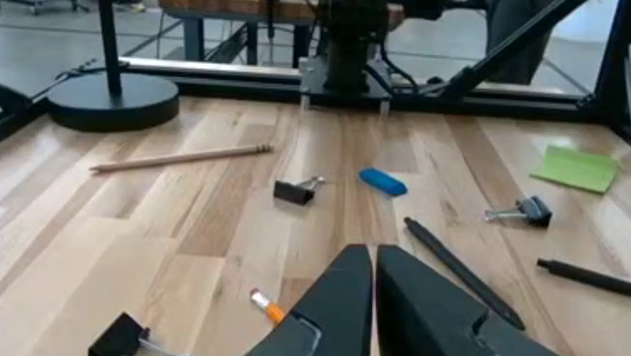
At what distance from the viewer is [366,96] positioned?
73.3 centimetres

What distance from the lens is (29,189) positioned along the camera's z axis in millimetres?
495

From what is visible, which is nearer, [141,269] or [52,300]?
[52,300]

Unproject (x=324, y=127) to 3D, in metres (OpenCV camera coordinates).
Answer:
(0.012, -0.063, 0.677)

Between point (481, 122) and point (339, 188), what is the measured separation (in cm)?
28.9

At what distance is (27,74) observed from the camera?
3.515m

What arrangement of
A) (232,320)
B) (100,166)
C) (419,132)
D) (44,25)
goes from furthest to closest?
(44,25) → (419,132) → (100,166) → (232,320)

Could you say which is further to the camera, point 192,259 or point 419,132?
point 419,132

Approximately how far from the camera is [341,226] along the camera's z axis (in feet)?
1.517

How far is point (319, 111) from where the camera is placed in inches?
28.73

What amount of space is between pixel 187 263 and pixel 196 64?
1.727 feet

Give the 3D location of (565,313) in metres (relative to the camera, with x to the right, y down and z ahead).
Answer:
(0.174, 0.094, 0.371)

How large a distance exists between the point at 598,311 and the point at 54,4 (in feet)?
18.863

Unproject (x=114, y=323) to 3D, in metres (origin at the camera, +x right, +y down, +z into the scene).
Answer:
(-0.118, 0.085, 0.321)

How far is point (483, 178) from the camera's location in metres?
0.565

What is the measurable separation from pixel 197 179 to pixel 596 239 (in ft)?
1.211

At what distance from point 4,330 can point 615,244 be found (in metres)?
0.465

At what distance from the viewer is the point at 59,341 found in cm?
32.6

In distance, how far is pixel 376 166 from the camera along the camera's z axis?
579mm

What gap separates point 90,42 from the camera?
4.297 m

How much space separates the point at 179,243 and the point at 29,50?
420.9cm

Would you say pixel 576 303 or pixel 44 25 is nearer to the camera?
pixel 576 303

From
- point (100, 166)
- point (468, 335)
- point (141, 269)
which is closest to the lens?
point (468, 335)
